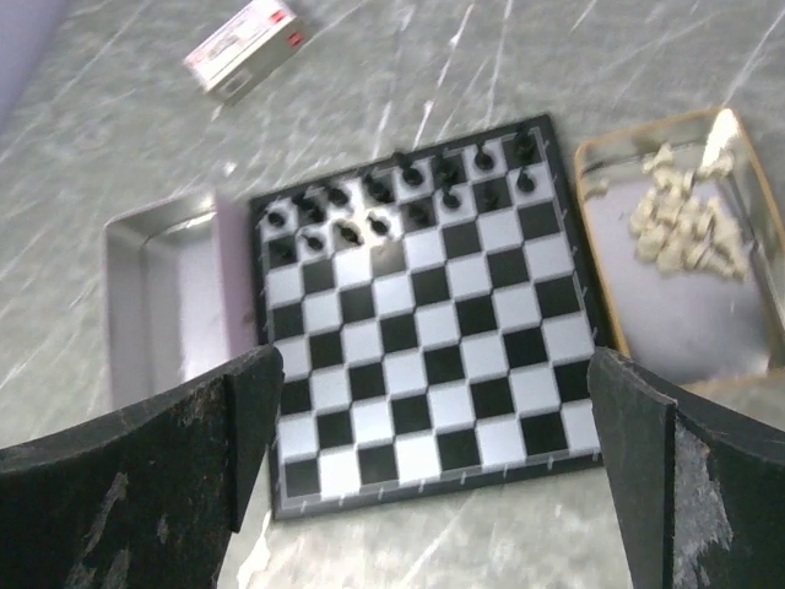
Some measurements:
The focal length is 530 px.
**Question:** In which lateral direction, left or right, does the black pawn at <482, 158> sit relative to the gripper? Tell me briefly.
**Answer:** The black pawn at <482, 158>? right.

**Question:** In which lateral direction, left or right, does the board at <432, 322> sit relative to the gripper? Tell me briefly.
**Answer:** The board? left.

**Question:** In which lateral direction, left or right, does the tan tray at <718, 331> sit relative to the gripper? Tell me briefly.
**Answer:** The tan tray at <718, 331>? right.

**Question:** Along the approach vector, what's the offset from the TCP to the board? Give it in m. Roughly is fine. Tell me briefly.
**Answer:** The board: 0.17 m.

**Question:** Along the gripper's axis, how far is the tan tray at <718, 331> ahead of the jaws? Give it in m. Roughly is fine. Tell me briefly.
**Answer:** Close to 0.14 m.

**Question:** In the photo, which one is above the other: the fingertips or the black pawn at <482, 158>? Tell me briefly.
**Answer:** The black pawn at <482, 158> appears above the fingertips in the photo.

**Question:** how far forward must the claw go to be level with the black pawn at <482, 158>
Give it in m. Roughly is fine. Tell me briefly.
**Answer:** 0.28 m from the fingertips.

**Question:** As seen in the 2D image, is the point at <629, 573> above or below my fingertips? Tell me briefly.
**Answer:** In the 2D image, the point at <629, 573> is below the fingertips.

